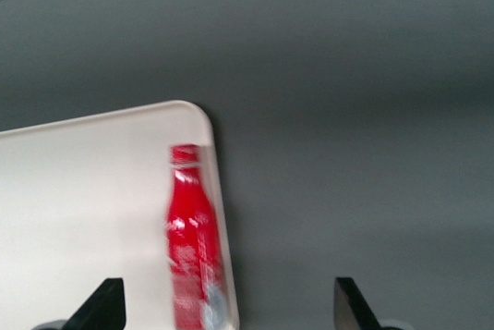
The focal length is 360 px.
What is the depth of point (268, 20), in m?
0.369
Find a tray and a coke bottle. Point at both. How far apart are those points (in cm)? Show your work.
Tray: at (51, 236), depth ≈ 41.7 cm
Coke bottle: at (195, 255), depth ≈ 34.6 cm
Offset across the image ≈ 18.1 cm
Depth offset = 41.7 - 34.6 = 7.1 cm
Straight-line distance = √(offset across the image² + depth offset²) = √(18.1² + 7.1²) = 19.4 cm
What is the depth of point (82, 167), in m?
0.408
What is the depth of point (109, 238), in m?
0.404
